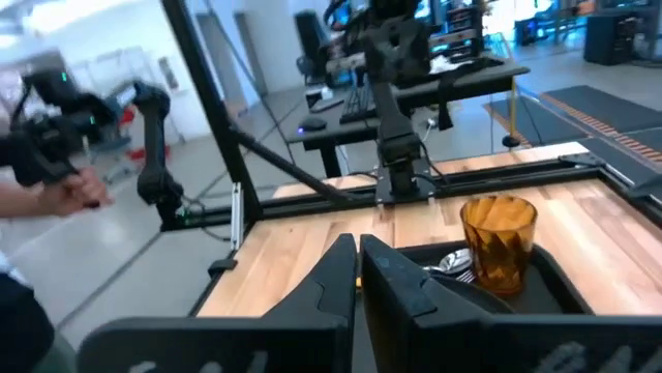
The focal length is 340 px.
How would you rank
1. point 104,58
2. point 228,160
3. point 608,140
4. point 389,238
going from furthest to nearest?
point 104,58, point 608,140, point 228,160, point 389,238

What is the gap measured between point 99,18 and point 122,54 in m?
0.500

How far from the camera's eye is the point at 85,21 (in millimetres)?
4538

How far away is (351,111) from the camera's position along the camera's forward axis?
1215 millimetres

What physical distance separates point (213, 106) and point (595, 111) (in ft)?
12.507

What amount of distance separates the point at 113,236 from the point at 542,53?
6.488m

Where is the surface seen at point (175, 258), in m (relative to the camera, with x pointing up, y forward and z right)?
(-0.512, 2.491, -1.135)

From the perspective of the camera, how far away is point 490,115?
3.434 metres

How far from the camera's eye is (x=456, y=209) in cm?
66.5

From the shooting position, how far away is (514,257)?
1.392ft

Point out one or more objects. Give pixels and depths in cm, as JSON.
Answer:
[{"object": "cup", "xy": [500, 241], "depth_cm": 41.6}]

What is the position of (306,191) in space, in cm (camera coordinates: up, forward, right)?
(-0.4, 88.8, -5.6)

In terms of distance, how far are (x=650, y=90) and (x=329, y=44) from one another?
4.422 metres

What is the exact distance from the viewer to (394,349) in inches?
2.78

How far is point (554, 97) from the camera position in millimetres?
3813

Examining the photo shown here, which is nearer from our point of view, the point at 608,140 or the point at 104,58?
the point at 608,140

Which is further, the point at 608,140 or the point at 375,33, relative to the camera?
the point at 608,140

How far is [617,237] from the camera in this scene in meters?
0.494
